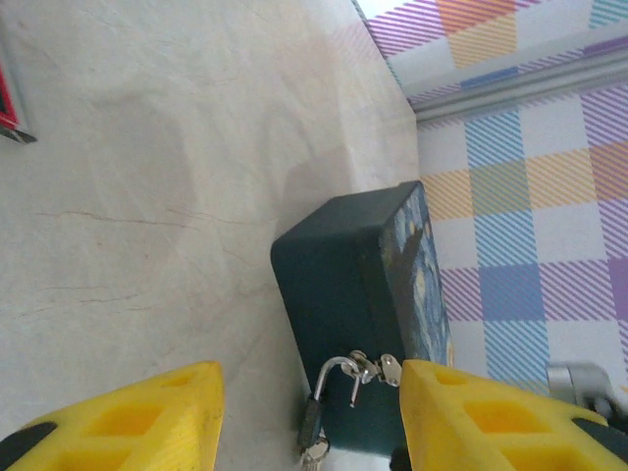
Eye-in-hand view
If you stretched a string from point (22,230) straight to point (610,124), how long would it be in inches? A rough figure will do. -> roughly 29 in
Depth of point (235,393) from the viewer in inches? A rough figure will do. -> roughly 8 in
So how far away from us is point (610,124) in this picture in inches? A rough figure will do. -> roughly 23 in
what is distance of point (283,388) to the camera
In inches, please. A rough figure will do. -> roughly 9 in
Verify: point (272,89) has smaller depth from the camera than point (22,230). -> nope
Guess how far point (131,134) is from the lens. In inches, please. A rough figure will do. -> roughly 6 in
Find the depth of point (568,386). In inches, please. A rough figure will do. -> roughly 6 in
